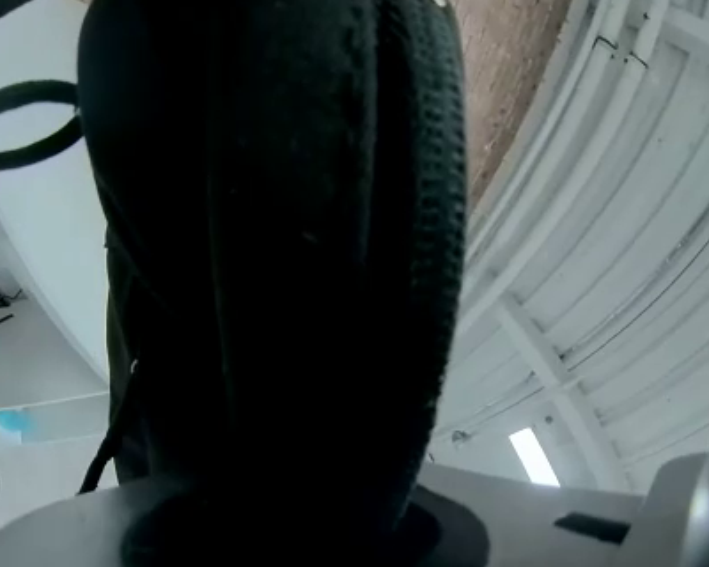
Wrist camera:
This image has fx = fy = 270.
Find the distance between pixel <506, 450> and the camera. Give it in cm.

165.5

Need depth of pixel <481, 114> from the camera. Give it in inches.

44.3

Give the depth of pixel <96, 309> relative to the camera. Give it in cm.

40.2

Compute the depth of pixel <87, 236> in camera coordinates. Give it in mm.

414

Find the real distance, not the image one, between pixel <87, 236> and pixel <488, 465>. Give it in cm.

262.7

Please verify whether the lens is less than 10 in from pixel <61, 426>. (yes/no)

no

